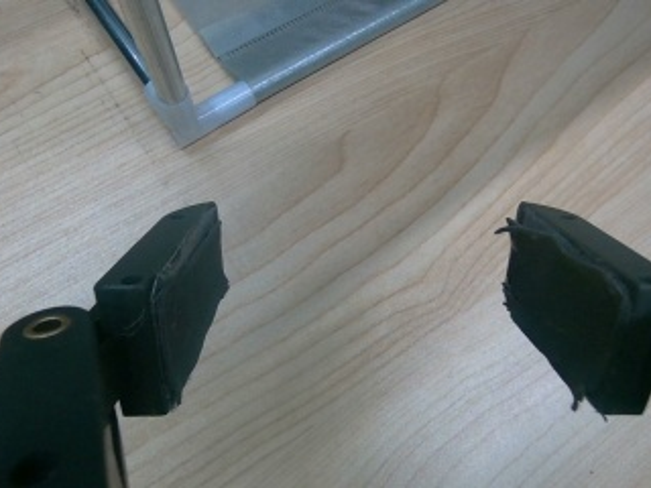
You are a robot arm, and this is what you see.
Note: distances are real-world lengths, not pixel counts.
The Euclidean distance from the spot at pixel <57, 192> to the spot at pixel <78, 332> measures 4.6 inches.
The spot at pixel <92, 338> sits 2.8 inches from the camera.
Relative to the camera, the spot at pixel <9, 57> sits at a depth of 7.2 inches.
Depth-wise, of the spot at pixel <78, 332> and the spot at pixel <261, 299>, the nearer is the spot at pixel <78, 332>.
